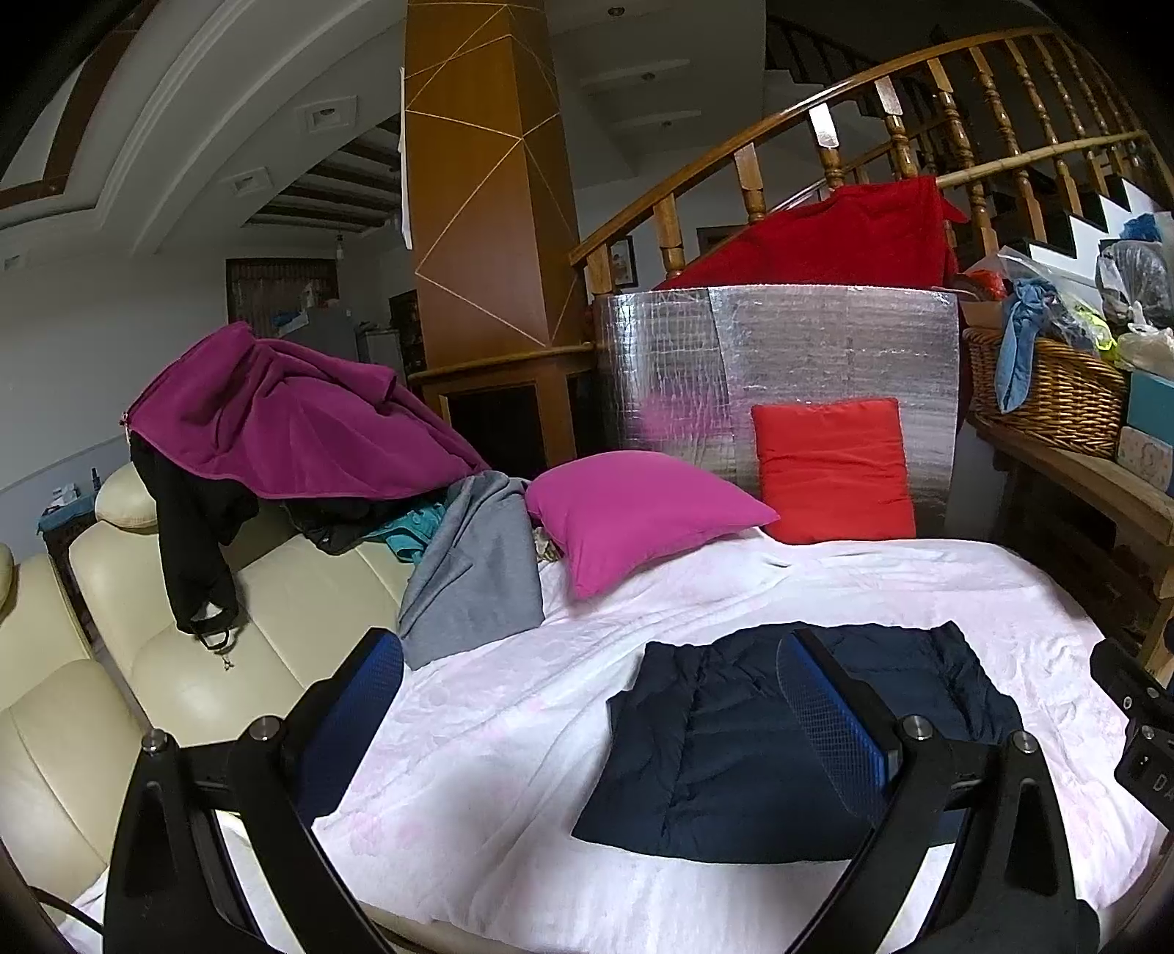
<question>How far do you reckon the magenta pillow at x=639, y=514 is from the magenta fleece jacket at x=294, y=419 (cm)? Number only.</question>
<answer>59.6</answer>
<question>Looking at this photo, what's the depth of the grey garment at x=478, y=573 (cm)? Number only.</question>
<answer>80.4</answer>
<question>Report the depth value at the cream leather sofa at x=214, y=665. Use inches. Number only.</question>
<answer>16.9</answer>
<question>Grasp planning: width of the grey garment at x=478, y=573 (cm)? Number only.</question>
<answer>23.7</answer>
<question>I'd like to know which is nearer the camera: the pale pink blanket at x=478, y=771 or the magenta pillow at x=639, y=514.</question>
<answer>pale pink blanket</answer>
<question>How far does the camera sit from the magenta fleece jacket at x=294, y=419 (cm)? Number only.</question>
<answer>59.9</answer>
